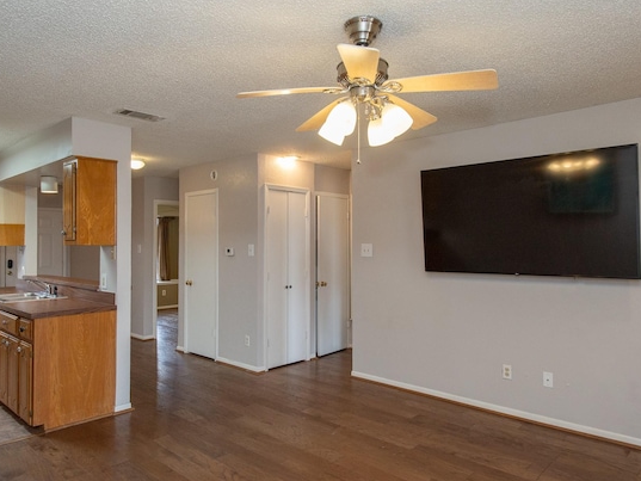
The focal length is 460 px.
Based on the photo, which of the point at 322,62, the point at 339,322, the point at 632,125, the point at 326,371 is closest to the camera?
the point at 322,62

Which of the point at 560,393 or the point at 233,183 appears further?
the point at 233,183

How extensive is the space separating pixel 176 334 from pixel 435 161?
4.79m

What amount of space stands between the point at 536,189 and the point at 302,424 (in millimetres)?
2539

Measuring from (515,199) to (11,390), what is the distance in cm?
424

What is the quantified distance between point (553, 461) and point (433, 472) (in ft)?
2.65

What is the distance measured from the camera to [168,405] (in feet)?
12.9

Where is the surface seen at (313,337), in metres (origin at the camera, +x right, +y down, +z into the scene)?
(-0.09, 1.18, 5.61)

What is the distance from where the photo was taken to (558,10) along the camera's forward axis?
6.58 feet

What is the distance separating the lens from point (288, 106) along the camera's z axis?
3.30 metres

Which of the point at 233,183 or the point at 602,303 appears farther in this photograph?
the point at 233,183

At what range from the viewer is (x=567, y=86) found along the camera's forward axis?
2.95 meters

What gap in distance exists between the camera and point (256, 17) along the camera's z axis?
2.02 metres

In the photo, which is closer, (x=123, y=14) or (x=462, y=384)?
(x=123, y=14)

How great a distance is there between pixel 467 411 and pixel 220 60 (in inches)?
130

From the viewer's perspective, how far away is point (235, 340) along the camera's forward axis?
5.20 m

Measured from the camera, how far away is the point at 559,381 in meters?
3.51

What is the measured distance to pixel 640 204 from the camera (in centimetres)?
318

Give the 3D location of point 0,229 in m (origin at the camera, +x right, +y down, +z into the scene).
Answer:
(-3.55, -0.12, 5.02)

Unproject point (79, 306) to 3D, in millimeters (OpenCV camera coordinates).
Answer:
(-1989, 541, 3748)

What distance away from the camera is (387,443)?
10.6 feet

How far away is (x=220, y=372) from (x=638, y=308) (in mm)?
3809

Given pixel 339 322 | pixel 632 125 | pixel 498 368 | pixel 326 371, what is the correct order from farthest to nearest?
pixel 339 322 > pixel 326 371 > pixel 498 368 > pixel 632 125
